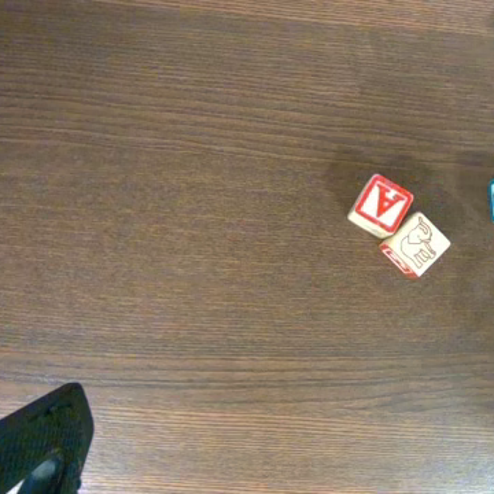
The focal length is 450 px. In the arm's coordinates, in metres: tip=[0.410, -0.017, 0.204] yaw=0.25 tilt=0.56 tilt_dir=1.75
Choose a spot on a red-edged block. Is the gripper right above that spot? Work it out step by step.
Red-edged block: at (380, 210)
Spot straight below the gripper: (297, 328)
Offset right in the picture ≈ 0.052 m
Offset up in the picture ≈ 0.078 m
Picture right, in the arm's axes = (cos(yaw), sin(yaw)) = (cos(0.25), sin(0.25)) = (0.969, 0.247)
Picture up, in the arm's axes = (-sin(yaw), cos(yaw)) = (-0.247, 0.969)
Move = offset right · picture right + offset up · picture up = 0.052 · (0.969, 0.247) + 0.078 · (-0.247, 0.969) = (0.031, 0.088) m
Target = tip + move = (0.410, -0.017) + (0.031, 0.088) = (0.441, 0.071) m
Length of the move = √(0.031² + 0.088²) = 0.093 m
Lined up (within 0.02 m)? 0.093 ≥ 0.02, so no
